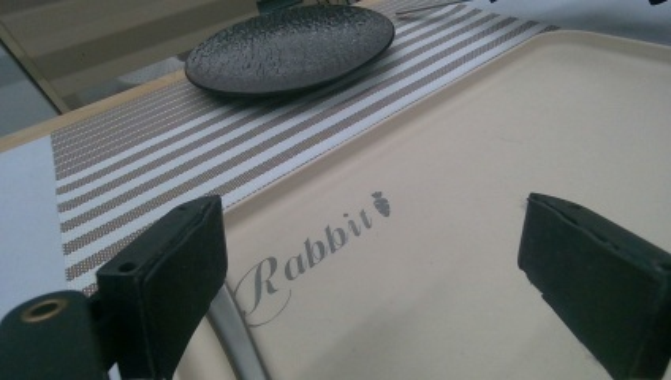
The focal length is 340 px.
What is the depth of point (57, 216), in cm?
23.1
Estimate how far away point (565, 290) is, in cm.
8.0
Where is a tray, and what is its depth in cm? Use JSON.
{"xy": [415, 304], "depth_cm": 15.1}
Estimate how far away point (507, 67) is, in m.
0.28
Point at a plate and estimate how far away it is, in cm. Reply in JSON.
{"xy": [291, 49], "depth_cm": 35.8}
